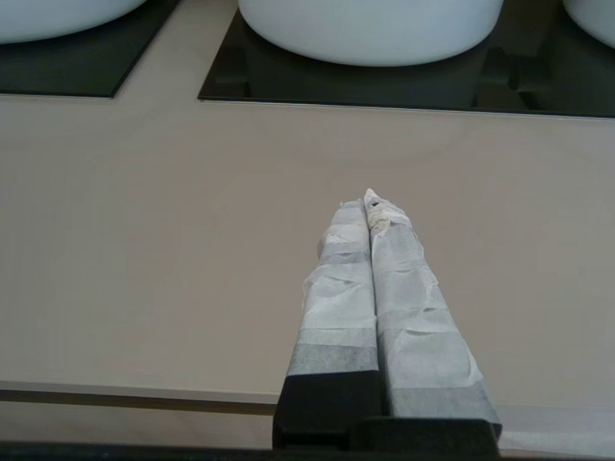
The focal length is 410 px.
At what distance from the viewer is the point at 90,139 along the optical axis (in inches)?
14.18

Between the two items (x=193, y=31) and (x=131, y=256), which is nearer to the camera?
(x=131, y=256)

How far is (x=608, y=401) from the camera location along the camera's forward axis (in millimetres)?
210

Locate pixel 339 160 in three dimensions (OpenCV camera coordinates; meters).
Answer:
(0.026, -0.056, 0.331)

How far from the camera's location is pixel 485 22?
400 millimetres

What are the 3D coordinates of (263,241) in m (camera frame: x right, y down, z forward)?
(-0.030, 0.008, 0.286)

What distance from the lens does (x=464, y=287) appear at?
256mm

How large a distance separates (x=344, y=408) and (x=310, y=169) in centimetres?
27.1

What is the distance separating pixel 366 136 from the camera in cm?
34.7

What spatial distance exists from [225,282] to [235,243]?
30 millimetres

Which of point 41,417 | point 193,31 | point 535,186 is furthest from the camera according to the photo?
point 193,31

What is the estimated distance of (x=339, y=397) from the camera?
2.75 inches

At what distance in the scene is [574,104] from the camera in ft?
1.180

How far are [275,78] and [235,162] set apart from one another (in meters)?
0.117

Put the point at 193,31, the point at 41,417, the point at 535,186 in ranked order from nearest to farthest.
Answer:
1. the point at 41,417
2. the point at 535,186
3. the point at 193,31

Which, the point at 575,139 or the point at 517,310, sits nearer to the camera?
the point at 517,310

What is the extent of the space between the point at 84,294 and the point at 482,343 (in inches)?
9.69

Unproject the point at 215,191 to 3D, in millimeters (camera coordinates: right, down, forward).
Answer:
(-69, -29, 317)

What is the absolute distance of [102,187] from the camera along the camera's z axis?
326 mm

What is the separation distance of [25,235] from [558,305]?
0.360 meters

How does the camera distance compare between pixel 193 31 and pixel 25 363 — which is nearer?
pixel 25 363

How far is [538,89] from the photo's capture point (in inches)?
14.77

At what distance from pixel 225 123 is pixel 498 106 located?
244mm
